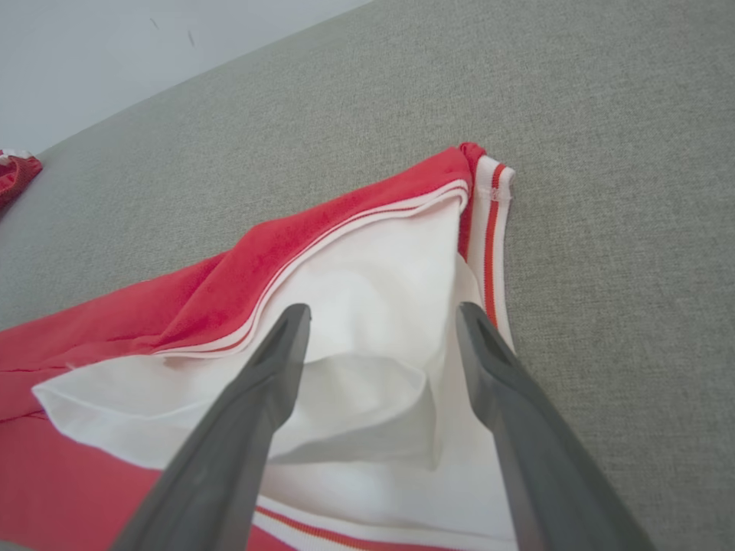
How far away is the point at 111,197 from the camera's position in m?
0.305

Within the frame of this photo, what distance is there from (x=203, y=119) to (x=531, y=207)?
0.261m

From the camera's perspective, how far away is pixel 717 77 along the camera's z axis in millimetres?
140

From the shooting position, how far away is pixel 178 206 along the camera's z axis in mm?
251

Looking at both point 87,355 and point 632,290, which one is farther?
point 87,355

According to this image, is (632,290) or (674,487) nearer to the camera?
(674,487)

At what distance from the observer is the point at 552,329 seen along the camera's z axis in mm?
123

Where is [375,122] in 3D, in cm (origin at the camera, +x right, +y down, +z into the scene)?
(0.4, -8.1, 20.4)

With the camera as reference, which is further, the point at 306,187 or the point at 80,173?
the point at 80,173

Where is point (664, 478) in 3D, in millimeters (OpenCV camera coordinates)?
(81, 55, 90)

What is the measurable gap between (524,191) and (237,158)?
17.8 centimetres

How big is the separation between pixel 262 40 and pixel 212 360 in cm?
49.9

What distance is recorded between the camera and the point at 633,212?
0.131 metres

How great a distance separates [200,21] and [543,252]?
1.841ft

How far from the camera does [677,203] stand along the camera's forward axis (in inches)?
4.92

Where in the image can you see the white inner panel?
(364, 306)

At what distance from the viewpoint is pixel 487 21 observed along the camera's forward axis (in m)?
0.215

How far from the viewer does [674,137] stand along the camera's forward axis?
0.137 meters
